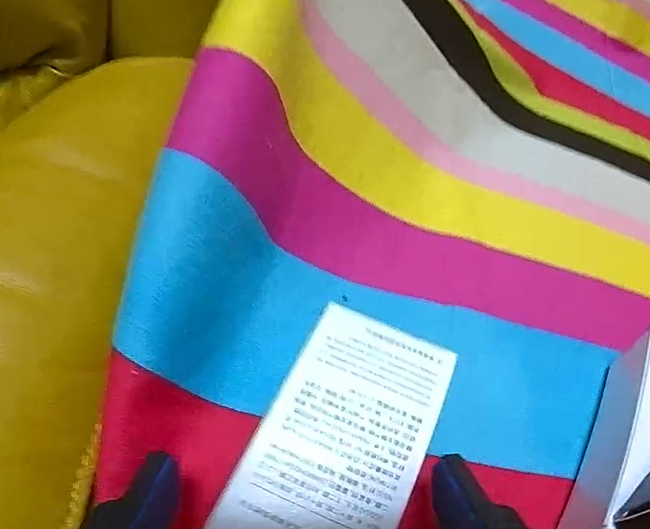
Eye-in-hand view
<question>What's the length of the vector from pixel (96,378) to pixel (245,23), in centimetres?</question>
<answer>14.0 cm</answer>
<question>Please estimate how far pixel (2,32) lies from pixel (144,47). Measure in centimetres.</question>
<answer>11.1 cm</answer>
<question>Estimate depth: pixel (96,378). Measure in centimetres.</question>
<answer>14.2 cm</answer>
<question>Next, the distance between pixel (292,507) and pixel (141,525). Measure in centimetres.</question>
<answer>3.5 cm</answer>
